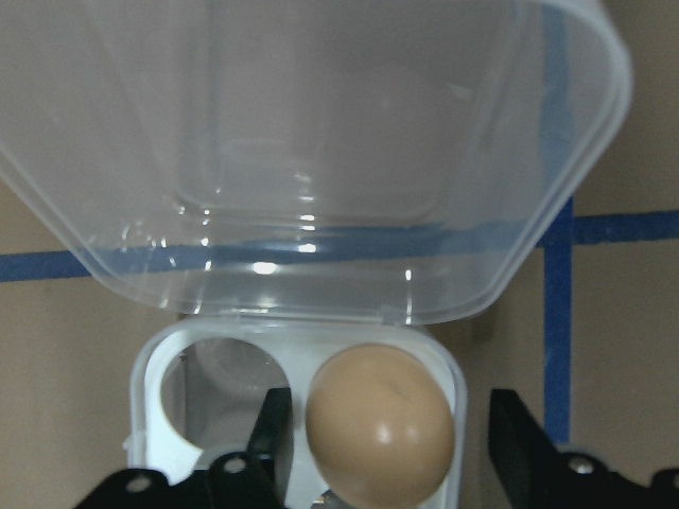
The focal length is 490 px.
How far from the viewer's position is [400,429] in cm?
12.5

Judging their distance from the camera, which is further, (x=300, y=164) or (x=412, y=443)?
(x=300, y=164)

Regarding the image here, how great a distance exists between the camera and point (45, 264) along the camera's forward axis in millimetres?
178

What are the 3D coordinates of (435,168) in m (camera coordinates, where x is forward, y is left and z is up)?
(0.170, -0.032, 0.030)

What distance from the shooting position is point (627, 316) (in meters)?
0.179

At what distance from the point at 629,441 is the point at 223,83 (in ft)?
0.652

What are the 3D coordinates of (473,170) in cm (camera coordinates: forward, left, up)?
(17.0, -4.5, 2.9)

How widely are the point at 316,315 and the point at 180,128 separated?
80mm

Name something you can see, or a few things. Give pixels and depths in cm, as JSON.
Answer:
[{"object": "small egg tray", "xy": [168, 364], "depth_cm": 15.3}]

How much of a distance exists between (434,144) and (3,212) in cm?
15.5

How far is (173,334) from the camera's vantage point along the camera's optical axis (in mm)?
150

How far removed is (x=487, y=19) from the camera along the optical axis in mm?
162

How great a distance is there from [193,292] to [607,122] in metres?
0.156

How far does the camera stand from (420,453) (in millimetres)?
124

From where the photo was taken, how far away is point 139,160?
171mm

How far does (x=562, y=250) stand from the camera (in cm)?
17.5

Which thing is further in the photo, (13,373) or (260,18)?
(13,373)

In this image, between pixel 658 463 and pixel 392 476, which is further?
pixel 658 463
